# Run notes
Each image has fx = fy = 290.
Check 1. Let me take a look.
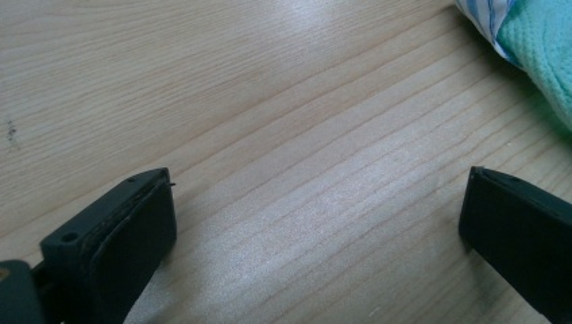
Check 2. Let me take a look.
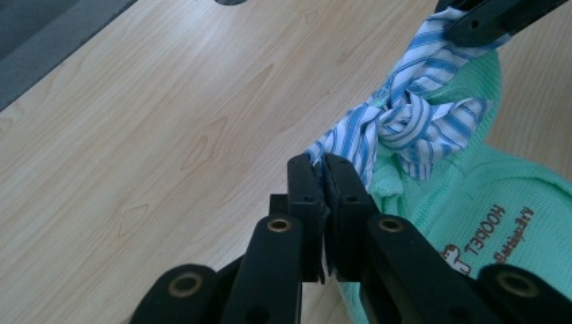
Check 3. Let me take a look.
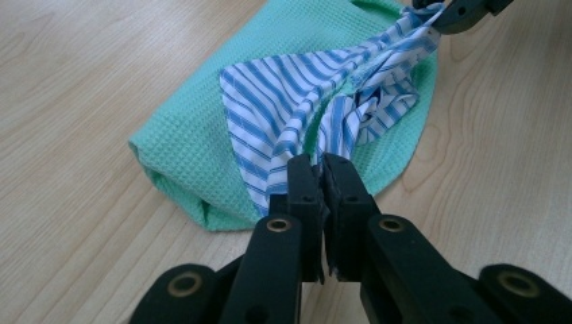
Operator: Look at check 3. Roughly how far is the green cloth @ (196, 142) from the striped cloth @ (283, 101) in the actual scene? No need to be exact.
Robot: Around 5cm
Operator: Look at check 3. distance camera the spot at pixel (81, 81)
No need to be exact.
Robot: Around 19cm
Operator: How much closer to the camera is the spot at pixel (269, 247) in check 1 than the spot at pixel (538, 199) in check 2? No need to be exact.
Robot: 12cm
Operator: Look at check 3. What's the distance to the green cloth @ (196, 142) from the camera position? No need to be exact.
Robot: Around 13cm
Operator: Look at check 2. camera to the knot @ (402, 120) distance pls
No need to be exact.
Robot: Around 10cm
